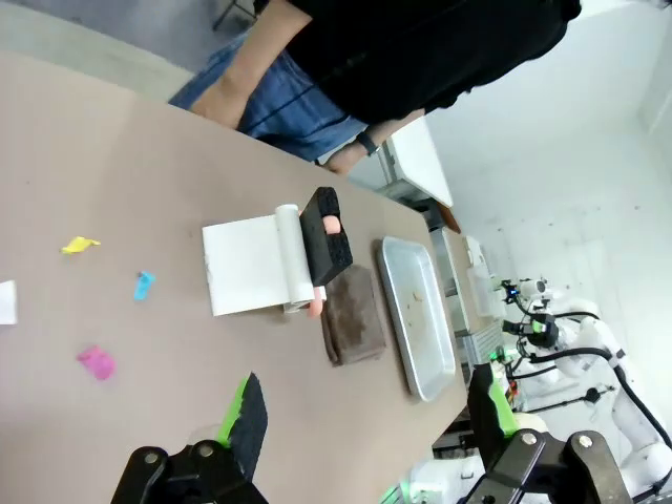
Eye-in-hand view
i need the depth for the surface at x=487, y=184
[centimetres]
364.9 cm
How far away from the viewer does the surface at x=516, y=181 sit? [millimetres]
3474 mm
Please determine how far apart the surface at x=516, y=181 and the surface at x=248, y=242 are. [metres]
3.671 m
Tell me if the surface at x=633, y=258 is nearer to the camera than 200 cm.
no
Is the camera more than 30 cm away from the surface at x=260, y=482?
yes
